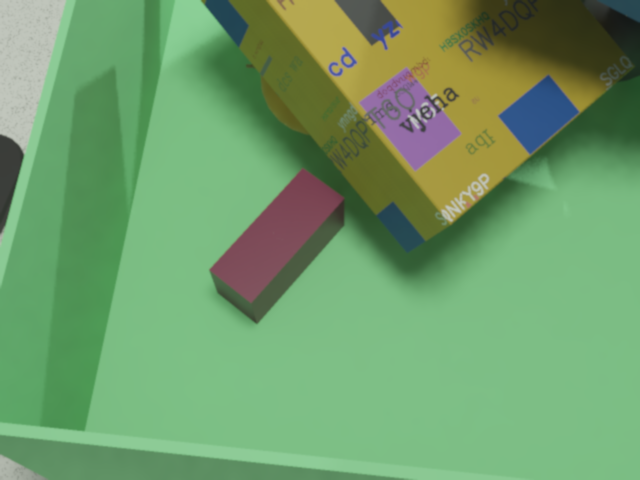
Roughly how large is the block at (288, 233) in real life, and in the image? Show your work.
Physical size ≈ 9.3 cm
Opposite edges: (229, 301), (329, 187)
Size in pixels = √((329 - 229)² + (301 - 187)²) = 152 px
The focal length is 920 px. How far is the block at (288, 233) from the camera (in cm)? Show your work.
Distance = focal length · physical size / size in pixels = 920 · 9.3 / 152 = 56.3 cm
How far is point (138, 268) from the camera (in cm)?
58.4
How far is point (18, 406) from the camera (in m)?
0.436
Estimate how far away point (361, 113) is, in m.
0.475
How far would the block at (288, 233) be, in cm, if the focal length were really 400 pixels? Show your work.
Distance = focal length · physical size / size in pixels = 400 · 9.3 / 152 = 24.5 cm
